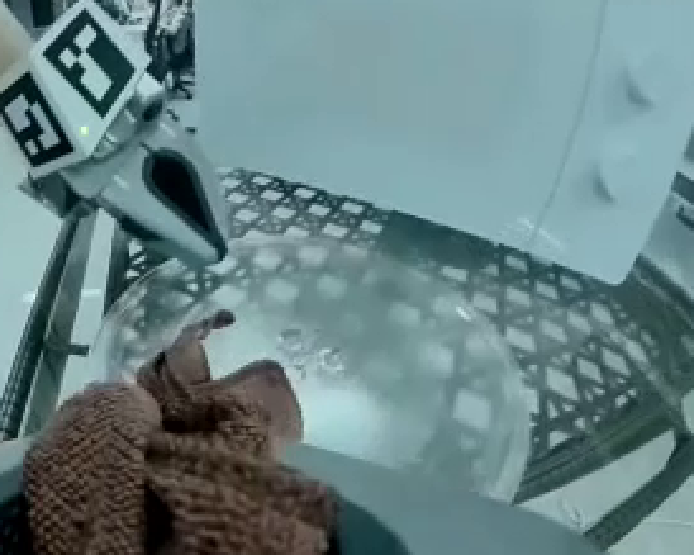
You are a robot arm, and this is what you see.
Give me the range from the camera to the spot at (120, 214). approximately 21.6 cm
Give me the range from the camera to the spot at (272, 62). approximately 32.9 cm
Give me the range from the camera to the spot at (54, 97). approximately 13.8 cm
